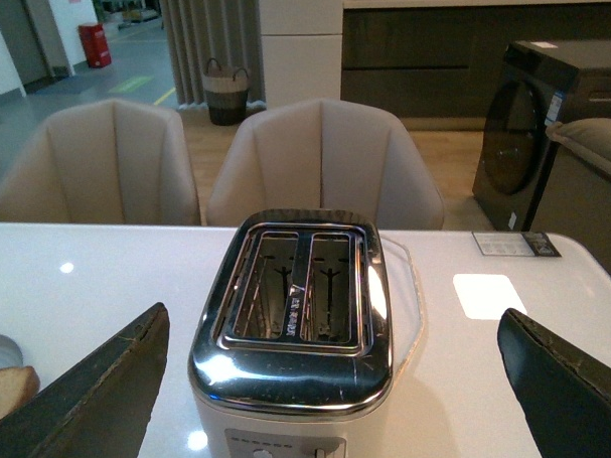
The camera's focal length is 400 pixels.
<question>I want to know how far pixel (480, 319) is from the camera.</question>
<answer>About 22.8 in from the camera.</answer>
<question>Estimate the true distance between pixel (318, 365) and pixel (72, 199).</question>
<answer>Somewhere around 36.5 in.</answer>
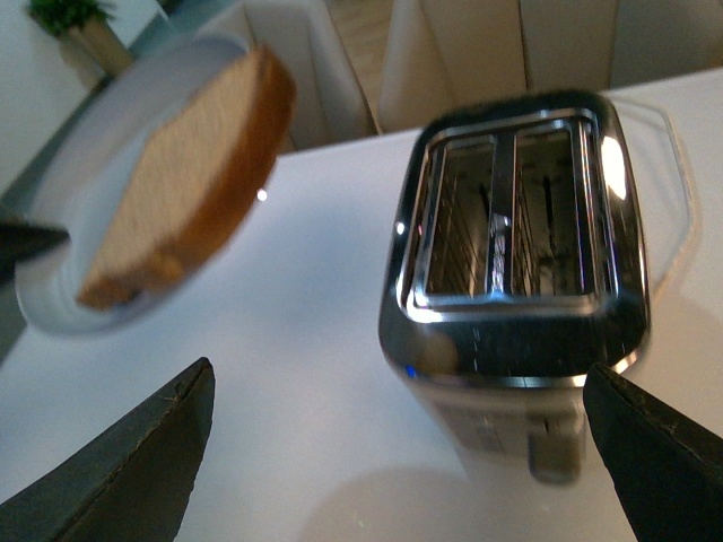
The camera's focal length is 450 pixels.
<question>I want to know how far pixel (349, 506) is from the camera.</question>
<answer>About 17.0 in from the camera.</answer>
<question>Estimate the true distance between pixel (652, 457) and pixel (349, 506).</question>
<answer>Somewhere around 15.9 in.</answer>
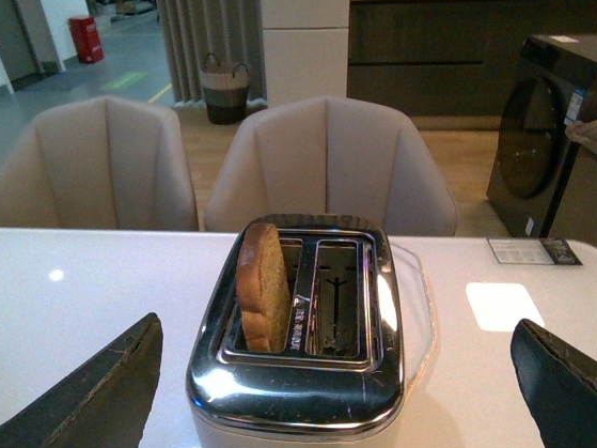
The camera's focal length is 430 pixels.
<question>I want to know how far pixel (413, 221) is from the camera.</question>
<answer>About 34.0 in from the camera.</answer>
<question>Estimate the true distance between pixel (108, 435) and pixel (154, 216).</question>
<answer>Somewhere around 37.1 in.</answer>
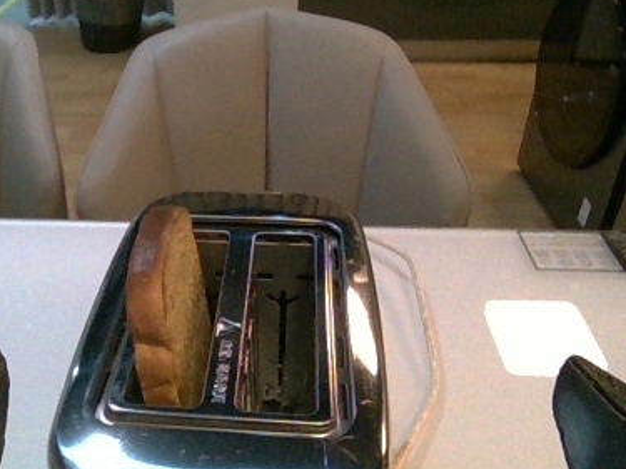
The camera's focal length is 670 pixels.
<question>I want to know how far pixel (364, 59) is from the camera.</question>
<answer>About 35.3 in from the camera.</answer>
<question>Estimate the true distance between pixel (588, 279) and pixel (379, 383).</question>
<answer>Somewhere around 18.9 in.</answer>
